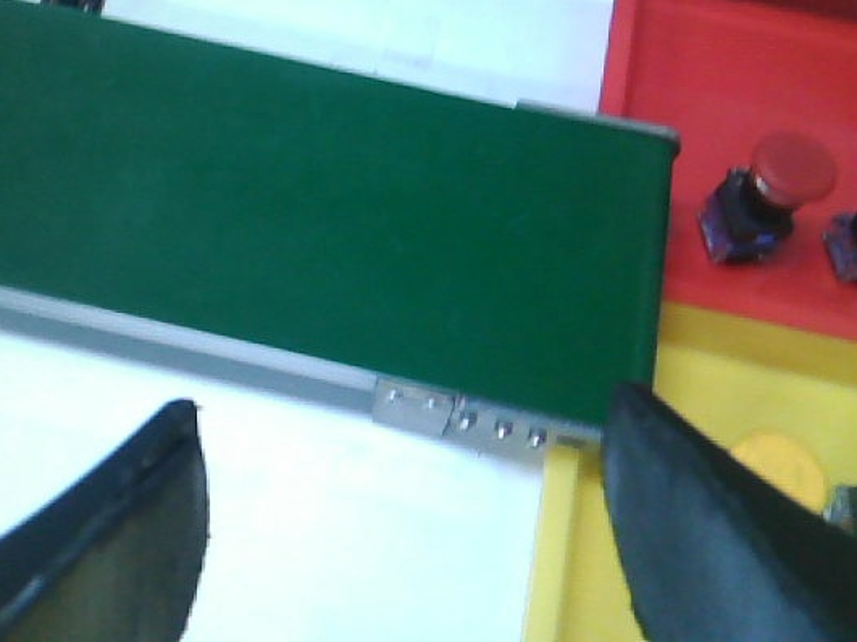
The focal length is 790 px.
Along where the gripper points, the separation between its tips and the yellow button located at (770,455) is 162 millimeters.
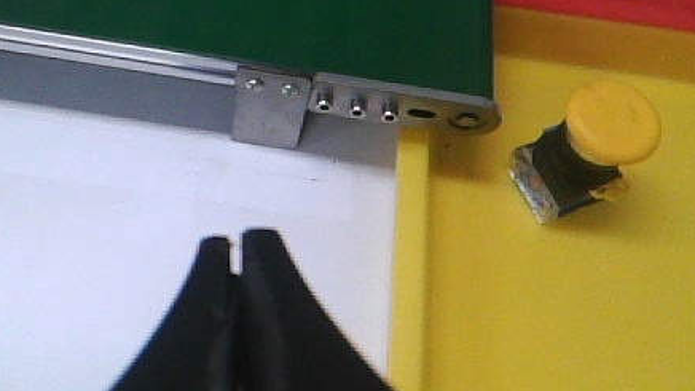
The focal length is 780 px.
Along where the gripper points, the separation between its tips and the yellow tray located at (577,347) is 189 millimeters.
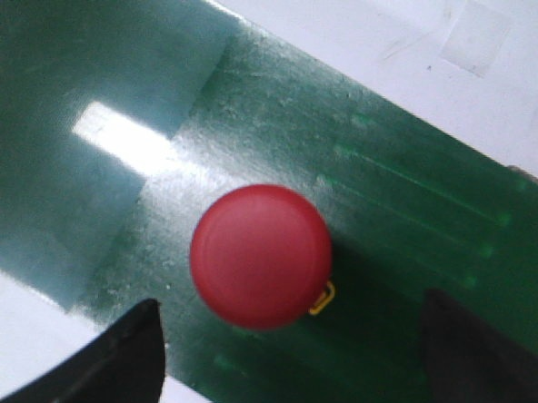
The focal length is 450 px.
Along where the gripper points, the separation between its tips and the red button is 13 millimeters.
